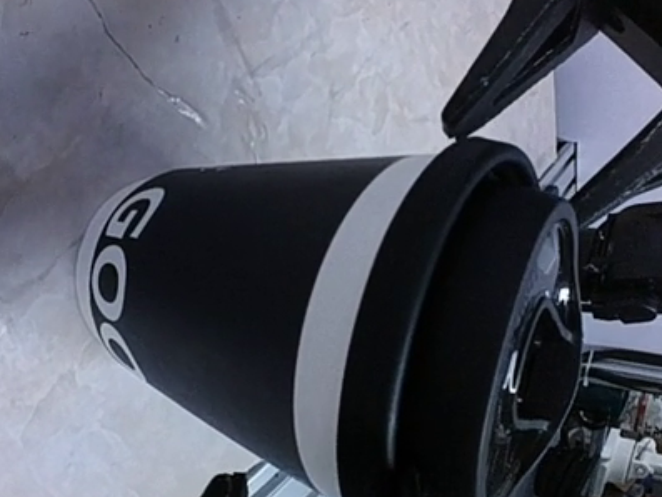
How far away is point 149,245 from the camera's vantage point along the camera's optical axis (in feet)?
0.44

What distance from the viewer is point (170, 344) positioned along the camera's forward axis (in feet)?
0.41

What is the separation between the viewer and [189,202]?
135 millimetres

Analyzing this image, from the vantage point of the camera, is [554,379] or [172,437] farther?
[172,437]

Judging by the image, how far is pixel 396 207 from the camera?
0.321ft

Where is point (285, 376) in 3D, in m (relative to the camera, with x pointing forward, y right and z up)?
(0.101, -0.008, -0.022)

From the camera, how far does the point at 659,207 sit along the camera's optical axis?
16.57 inches

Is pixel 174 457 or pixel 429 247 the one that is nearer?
pixel 429 247

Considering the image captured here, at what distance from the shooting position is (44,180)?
15.0 centimetres

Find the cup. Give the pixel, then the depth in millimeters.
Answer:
(262, 324), 107 millimeters

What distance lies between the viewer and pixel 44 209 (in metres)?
0.15

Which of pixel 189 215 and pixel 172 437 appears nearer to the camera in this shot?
pixel 189 215

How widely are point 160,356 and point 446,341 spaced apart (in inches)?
2.81

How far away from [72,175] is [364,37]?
0.533ft

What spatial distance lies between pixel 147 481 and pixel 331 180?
0.465 feet

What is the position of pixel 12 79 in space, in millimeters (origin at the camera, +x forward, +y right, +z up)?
(137, -85, 44)

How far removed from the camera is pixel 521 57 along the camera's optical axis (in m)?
0.14

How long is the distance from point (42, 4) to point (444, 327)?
0.440 ft
